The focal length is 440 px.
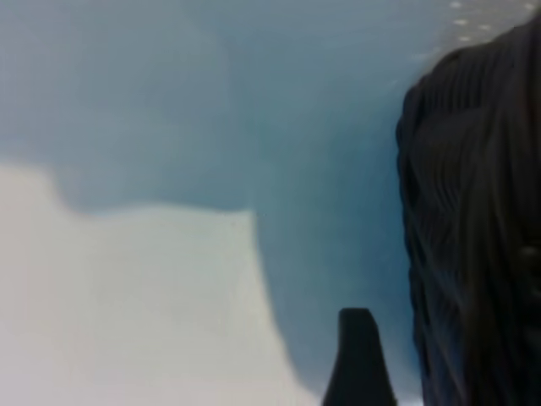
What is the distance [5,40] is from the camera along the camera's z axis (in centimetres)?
13.9
